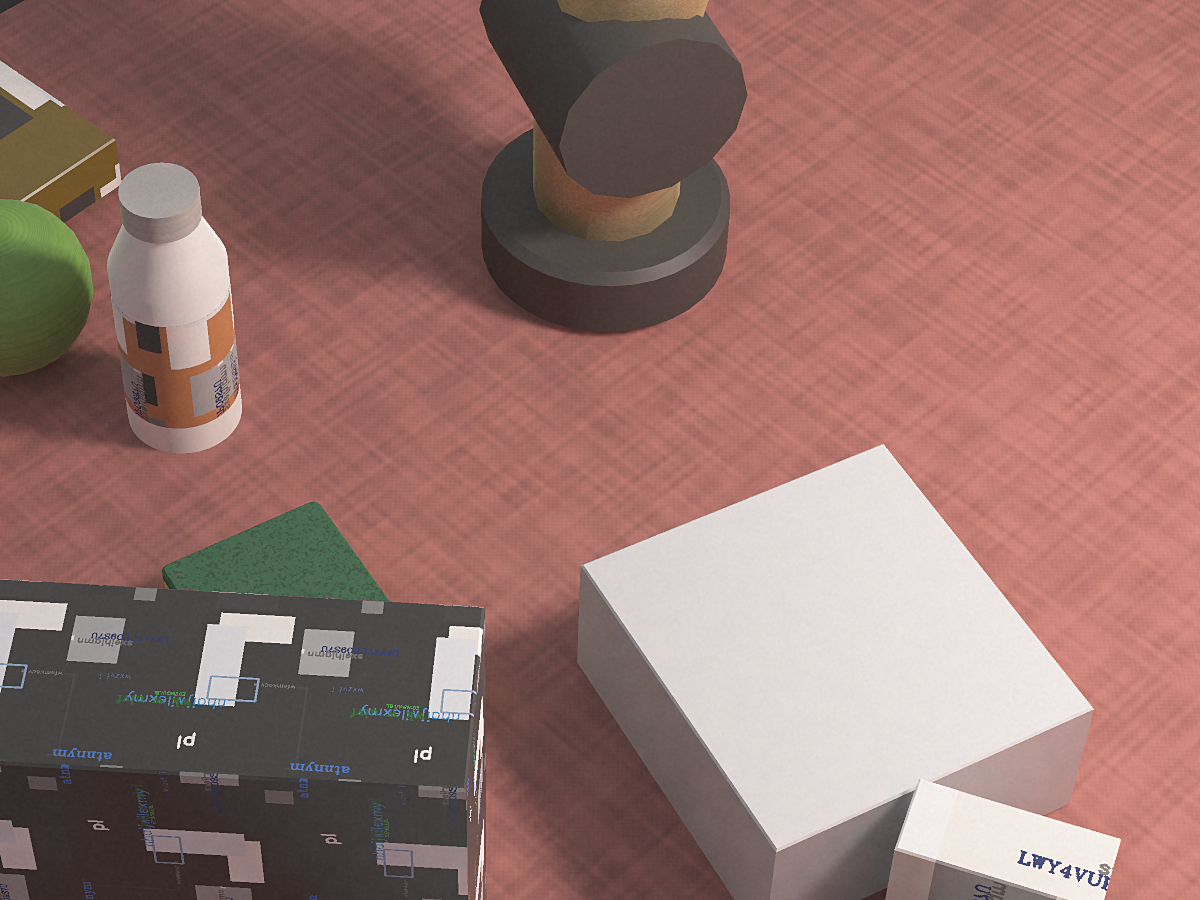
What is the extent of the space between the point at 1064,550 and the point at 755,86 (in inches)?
11.44

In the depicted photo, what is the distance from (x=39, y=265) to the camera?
3.777 ft

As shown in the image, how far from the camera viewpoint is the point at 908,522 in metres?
1.076

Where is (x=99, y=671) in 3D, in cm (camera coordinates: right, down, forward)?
(-14.1, 6.2, 82.2)

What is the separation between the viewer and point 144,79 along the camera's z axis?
1.314 m

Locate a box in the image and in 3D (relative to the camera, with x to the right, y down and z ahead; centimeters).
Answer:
[823,678], at (7.8, 8.0, 102.8)

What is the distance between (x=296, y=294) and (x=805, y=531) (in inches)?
10.73

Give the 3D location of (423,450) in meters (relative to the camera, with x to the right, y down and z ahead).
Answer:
(-0.071, 0.000, 1.172)

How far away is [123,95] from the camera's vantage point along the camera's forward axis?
1306 millimetres

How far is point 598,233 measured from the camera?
1.201m

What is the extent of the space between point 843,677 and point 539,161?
0.281m

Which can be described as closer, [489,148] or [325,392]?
[325,392]

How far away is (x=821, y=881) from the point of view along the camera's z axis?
1.012 m

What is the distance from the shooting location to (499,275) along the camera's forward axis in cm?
122.2

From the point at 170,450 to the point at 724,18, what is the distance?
35.6 centimetres

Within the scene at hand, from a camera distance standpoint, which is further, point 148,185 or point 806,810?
point 148,185

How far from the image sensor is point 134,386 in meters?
1.147

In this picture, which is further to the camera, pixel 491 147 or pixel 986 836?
pixel 491 147
